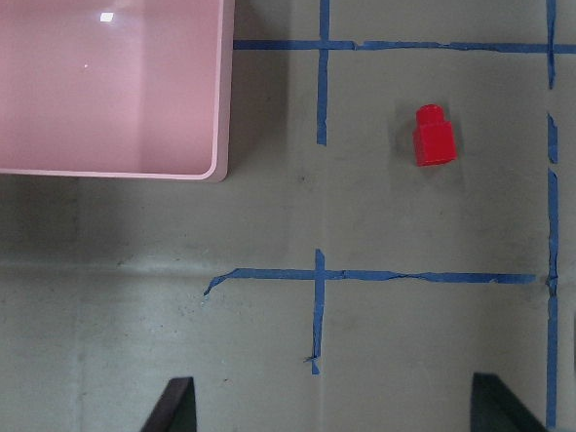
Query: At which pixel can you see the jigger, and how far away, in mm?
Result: Not visible
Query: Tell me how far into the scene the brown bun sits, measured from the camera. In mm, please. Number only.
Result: No brown bun in view
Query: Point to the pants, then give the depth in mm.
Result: Not visible
Query: Point to a red block, then give the depth in mm.
Result: column 432, row 137, 434 mm
